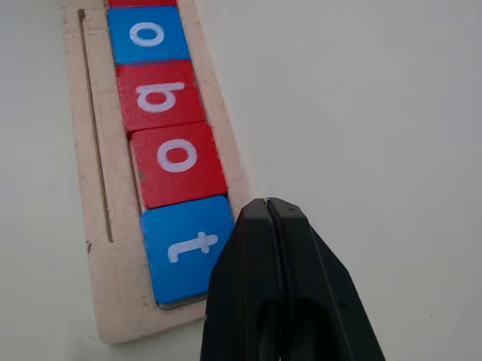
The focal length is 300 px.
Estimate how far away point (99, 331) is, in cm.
9.1
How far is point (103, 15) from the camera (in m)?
0.131
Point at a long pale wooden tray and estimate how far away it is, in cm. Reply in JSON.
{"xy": [128, 313], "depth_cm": 9.3}
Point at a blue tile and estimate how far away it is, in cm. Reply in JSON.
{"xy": [146, 34], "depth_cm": 13.2}
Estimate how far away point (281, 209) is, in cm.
8.2
